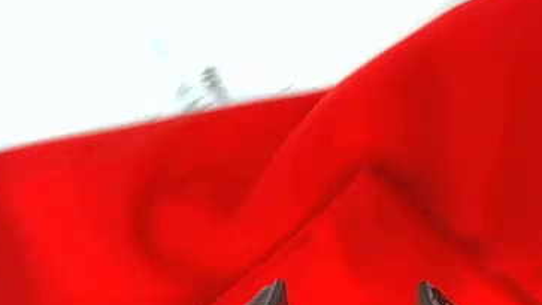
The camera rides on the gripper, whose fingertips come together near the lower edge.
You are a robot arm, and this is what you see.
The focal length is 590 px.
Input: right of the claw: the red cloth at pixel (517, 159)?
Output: yes
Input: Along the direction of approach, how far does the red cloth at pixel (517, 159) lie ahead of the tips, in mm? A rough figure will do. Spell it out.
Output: fifty-one millimetres
